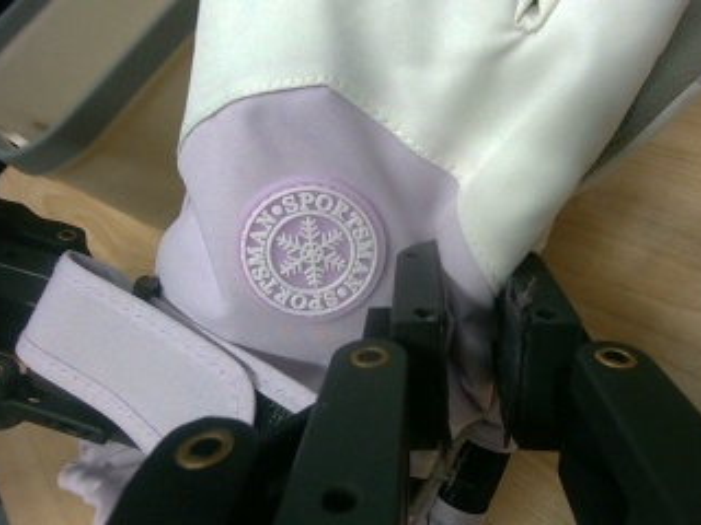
For the round snowflake badge seen at (316, 250), the width is 2.7 cm.
From the look of it, the round snowflake badge seen at (316, 250) is 9.4 cm from the camera.
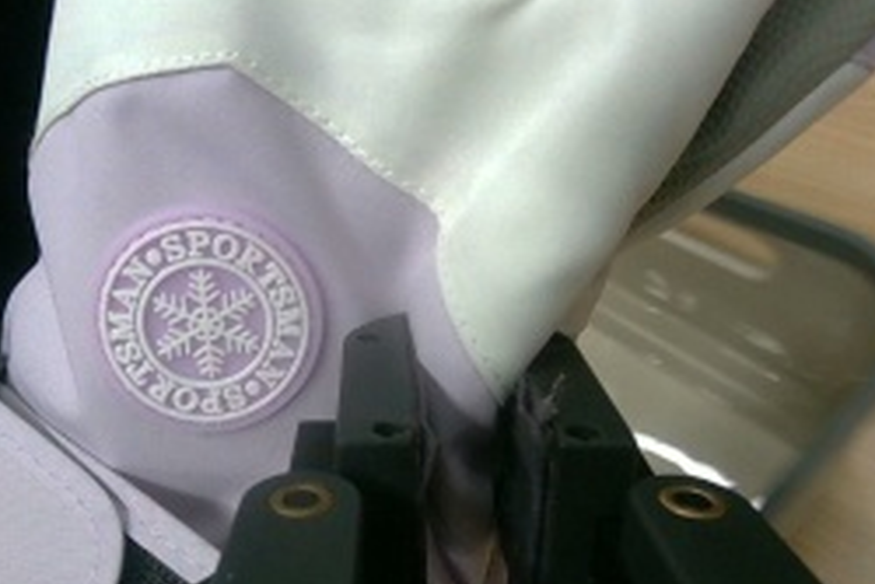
From the look of it, the round snowflake badge seen at (204, 323) is 9.5 cm from the camera.
